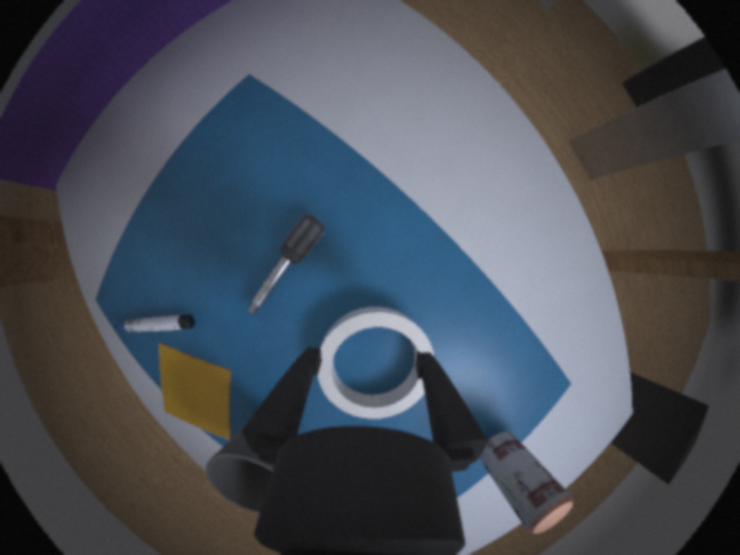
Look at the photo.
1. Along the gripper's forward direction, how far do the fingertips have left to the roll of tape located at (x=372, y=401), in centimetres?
Around 3.3 cm forward.
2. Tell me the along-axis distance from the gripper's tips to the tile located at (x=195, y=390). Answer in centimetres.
Around 2.1 cm forward.
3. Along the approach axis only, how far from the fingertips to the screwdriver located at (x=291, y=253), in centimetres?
5.4 cm forward.
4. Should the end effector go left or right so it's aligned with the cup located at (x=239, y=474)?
The cup located at (x=239, y=474)? left.
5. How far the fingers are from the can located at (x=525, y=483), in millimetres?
About 208 mm.
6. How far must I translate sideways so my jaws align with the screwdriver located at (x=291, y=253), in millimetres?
Roughly 62 mm left.
